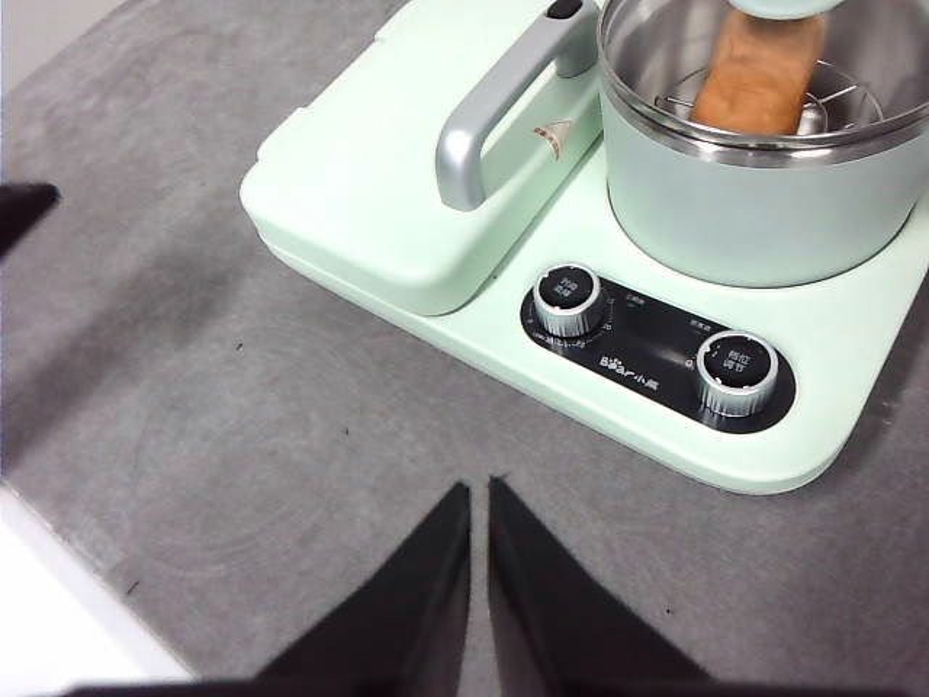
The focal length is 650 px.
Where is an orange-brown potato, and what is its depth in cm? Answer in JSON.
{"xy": [755, 73], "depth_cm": 28.6}
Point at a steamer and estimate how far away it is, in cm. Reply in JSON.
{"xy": [755, 204], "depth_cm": 27.3}
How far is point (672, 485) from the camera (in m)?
0.331
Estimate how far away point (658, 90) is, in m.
0.326
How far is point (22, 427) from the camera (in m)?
0.447
